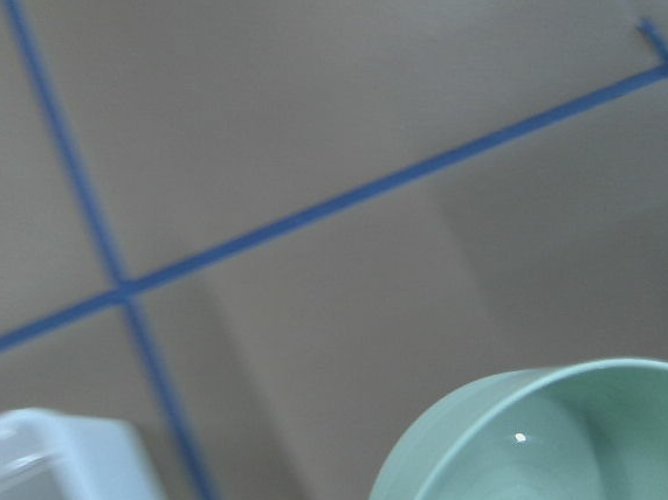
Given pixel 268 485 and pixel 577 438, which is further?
pixel 268 485

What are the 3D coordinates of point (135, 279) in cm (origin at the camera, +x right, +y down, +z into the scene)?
(-11.2, 1.7, 30.6)

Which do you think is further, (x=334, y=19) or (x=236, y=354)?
(x=334, y=19)

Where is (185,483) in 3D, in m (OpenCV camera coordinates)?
(-0.079, 0.124, 0.285)

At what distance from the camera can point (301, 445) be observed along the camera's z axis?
29.4 cm

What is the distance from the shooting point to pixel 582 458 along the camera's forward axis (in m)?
0.191

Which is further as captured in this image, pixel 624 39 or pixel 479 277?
pixel 624 39

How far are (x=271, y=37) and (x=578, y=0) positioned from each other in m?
0.202

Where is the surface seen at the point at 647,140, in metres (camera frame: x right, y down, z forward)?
(0.196, -0.068, 0.344)

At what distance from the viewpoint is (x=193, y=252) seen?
1.022ft

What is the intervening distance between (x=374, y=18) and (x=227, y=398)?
0.821ft

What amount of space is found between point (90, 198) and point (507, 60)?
26.9cm

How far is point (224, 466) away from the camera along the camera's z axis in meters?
0.289

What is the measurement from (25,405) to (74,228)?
0.100 meters

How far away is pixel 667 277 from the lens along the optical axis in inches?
12.87

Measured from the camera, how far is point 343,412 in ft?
0.982

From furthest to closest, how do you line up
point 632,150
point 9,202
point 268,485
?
1. point 632,150
2. point 9,202
3. point 268,485

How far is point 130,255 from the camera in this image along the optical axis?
30.9 centimetres

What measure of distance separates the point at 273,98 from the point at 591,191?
0.202m

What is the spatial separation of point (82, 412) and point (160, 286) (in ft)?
0.258

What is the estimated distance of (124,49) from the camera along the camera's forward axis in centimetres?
33.4

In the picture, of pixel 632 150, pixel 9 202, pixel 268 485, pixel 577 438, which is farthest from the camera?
pixel 632 150

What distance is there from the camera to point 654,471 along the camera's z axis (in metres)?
0.181
